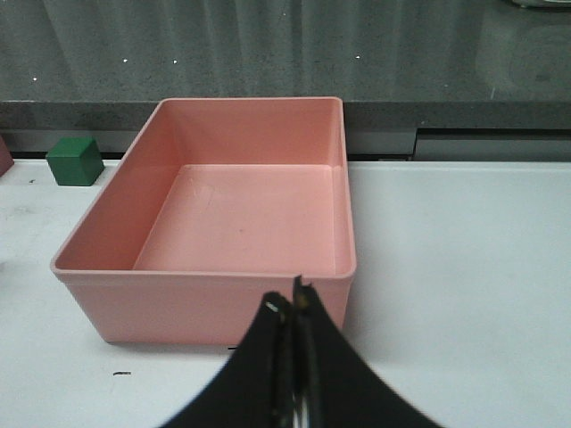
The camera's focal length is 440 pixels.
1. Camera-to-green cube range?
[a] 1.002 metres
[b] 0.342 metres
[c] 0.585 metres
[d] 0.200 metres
c
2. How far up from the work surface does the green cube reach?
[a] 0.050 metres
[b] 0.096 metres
a
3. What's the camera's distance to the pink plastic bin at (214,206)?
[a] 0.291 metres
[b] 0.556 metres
b
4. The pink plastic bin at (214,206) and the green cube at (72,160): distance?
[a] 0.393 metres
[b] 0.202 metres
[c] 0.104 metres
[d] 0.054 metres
b
